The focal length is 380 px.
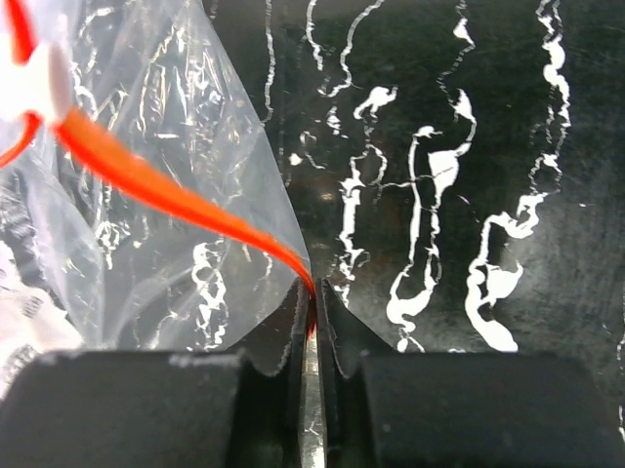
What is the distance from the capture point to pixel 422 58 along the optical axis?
0.183 meters

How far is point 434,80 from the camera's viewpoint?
18.2 centimetres

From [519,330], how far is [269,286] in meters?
0.137

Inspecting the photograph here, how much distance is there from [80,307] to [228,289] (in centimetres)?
14.0

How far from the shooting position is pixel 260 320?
3.97 inches

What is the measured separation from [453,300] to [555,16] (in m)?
0.134

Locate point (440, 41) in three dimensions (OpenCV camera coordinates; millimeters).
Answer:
(59, -93, 179)

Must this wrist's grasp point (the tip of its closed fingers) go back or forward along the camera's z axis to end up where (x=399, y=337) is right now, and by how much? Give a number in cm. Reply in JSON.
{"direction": "forward", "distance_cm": 5.7}

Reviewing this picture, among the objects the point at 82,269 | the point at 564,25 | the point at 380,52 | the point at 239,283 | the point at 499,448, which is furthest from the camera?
the point at 82,269

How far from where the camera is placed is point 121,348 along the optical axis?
289mm

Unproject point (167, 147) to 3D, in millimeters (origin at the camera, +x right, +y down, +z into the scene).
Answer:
(-96, -59, 246)

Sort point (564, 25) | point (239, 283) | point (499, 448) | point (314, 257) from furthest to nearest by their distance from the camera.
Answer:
point (239, 283) → point (314, 257) → point (564, 25) → point (499, 448)

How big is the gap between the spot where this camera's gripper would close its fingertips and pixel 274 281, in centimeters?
8.6

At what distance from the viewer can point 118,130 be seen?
260mm

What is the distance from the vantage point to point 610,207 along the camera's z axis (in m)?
0.163

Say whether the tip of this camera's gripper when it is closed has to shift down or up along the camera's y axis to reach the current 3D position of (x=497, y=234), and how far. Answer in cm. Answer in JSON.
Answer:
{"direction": "up", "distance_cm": 2.1}

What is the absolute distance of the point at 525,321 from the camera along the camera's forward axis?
0.182 m

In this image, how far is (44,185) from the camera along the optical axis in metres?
0.299

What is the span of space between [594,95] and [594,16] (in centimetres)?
3.1

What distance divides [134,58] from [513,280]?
0.263 m

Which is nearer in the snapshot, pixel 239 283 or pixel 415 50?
pixel 415 50

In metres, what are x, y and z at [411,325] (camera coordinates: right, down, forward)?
(0.051, 0.046, 0.203)

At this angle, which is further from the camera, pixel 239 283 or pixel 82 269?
pixel 82 269

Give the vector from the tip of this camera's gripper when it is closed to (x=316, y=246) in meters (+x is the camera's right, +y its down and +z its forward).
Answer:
(0.002, -0.015, 0.068)

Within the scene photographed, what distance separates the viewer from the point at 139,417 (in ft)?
0.102

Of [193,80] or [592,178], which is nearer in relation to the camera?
[592,178]
